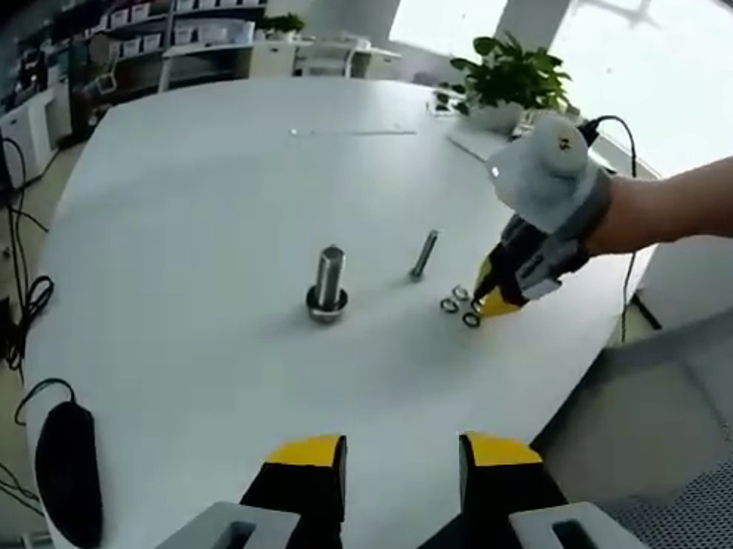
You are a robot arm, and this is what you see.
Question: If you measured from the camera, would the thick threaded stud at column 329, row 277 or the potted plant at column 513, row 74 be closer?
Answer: The thick threaded stud sits closer.

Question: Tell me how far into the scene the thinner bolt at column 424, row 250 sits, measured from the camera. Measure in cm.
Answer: 30.8 cm.

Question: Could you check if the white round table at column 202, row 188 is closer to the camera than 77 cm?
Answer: Yes.

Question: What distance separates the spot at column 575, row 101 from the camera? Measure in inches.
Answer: I'd estimate 79.3 in.

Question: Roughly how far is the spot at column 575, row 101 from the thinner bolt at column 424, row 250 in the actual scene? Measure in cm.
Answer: Around 289.7 cm.

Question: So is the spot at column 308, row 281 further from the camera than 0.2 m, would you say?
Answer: Yes.

